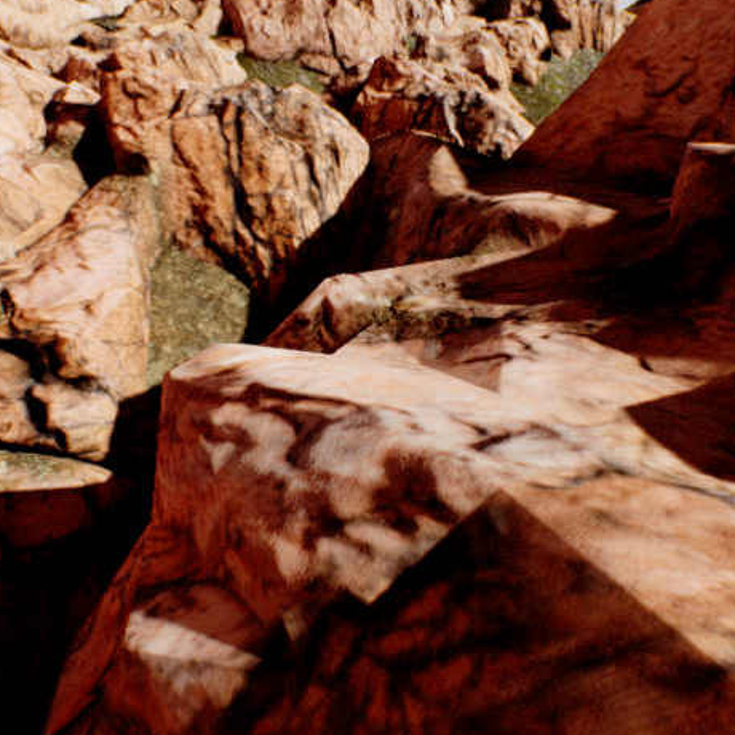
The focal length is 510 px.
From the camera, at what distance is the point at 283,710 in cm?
397

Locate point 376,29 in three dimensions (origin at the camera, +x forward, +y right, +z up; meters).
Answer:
(35.18, 0.65, 24.76)

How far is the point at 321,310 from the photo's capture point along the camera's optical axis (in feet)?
42.9

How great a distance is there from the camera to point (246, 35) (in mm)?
30258

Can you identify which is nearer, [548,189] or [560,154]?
[548,189]

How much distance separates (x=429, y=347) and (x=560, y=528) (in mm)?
7686

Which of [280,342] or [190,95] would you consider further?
[190,95]

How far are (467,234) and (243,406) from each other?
10.8 metres

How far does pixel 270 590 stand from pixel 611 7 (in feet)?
210

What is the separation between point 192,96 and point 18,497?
1723 cm

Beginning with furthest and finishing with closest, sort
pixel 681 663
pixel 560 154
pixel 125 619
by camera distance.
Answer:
pixel 560 154 → pixel 125 619 → pixel 681 663

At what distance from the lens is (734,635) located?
2600 mm

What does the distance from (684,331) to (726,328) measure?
60 cm

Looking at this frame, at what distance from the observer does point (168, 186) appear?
20683mm

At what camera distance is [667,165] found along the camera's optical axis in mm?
19355

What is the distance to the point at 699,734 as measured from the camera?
2.26m

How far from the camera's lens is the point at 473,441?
5.49m

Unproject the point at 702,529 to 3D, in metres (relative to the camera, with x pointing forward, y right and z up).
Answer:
(3.69, 2.39, -1.14)

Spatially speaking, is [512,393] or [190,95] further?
[190,95]

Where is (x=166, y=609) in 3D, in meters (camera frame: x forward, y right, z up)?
(5.21, -1.91, -2.28)

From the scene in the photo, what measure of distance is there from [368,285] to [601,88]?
17.6 meters

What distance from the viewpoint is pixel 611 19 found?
48.4m

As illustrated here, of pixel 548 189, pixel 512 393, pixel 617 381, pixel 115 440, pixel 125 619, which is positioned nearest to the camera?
pixel 512 393
